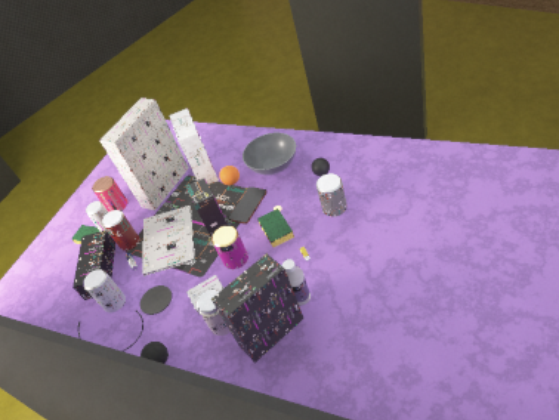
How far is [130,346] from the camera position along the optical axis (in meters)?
1.373

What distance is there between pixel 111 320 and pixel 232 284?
484mm

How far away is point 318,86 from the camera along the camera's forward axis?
266.7cm

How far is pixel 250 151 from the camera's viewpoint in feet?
5.701

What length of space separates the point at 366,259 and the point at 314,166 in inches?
14.58

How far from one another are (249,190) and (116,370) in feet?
2.647

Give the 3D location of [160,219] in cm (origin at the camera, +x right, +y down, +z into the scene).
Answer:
(-37.8, 3.0, 166.6)

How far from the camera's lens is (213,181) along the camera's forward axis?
173.7 centimetres

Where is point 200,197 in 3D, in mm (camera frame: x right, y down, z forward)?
(-221, -35, 1459)

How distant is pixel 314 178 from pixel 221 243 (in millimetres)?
409

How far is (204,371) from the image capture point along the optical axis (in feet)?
4.176

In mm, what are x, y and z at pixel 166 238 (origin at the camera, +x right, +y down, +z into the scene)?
(-345, 87, 1601)

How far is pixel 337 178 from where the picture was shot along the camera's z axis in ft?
4.788

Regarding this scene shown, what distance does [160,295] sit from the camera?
146.4cm

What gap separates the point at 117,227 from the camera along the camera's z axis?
154.0 centimetres

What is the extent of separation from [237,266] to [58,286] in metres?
0.565

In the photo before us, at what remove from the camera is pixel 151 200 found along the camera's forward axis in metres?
1.690

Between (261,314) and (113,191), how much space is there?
0.774 meters
